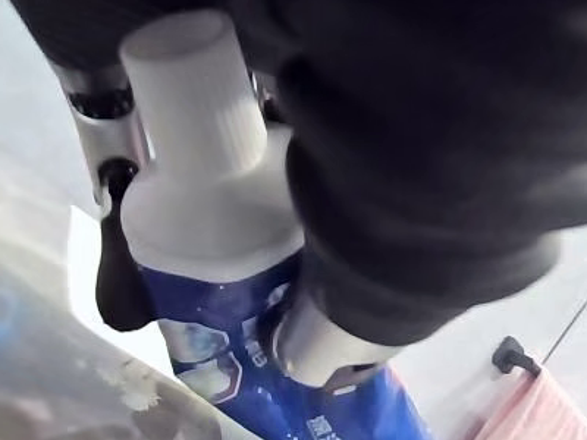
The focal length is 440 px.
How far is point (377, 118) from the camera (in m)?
0.05
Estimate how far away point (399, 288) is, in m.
0.07
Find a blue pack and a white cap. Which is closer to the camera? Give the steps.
Blue pack: at (364, 437), depth ≈ 12.7 cm
White cap: at (185, 65), depth ≈ 7.2 cm
Compare the depths: 7.2 < 12.7
Answer: white cap
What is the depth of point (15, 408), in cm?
9.4
